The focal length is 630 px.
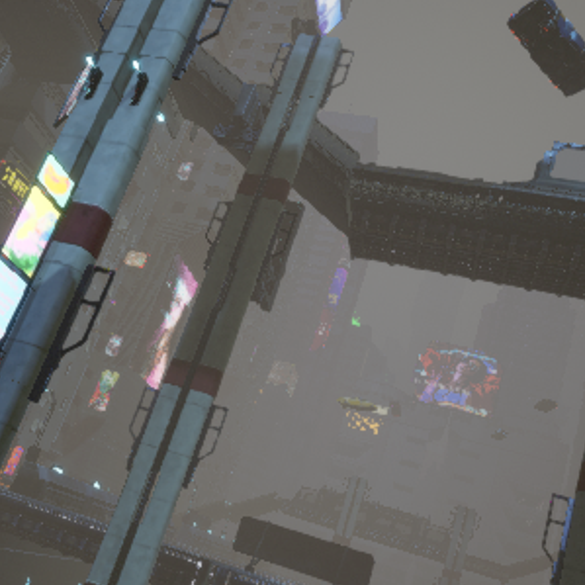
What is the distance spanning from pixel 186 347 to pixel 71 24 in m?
24.4

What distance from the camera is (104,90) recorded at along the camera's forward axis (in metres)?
16.8

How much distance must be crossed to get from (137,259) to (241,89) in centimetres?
4099

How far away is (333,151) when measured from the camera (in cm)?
3031

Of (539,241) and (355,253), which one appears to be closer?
(539,241)

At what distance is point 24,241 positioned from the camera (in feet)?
45.1

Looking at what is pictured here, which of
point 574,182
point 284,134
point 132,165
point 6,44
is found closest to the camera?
point 132,165

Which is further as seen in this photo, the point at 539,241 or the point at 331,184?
the point at 331,184

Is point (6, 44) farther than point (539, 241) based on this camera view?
Yes

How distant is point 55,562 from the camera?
37.7 m

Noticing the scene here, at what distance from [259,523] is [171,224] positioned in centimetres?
4482

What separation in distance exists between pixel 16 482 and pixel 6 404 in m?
27.3

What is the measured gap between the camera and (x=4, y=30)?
4157 centimetres

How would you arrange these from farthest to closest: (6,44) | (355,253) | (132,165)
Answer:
1. (6,44)
2. (355,253)
3. (132,165)

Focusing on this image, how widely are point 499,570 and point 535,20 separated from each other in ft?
217

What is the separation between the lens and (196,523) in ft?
226

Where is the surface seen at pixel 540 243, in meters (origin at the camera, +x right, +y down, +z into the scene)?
(10.49, -1.83, 27.50)

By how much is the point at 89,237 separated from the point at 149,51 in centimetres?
545

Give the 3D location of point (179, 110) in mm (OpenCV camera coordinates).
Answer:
(-6897, -10508, 39597)

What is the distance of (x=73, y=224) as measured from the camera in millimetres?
14907

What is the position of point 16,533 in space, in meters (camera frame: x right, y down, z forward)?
(-14.21, 12.43, 30.24)

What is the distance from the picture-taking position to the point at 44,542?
98.6 ft

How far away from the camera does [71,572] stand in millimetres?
40066
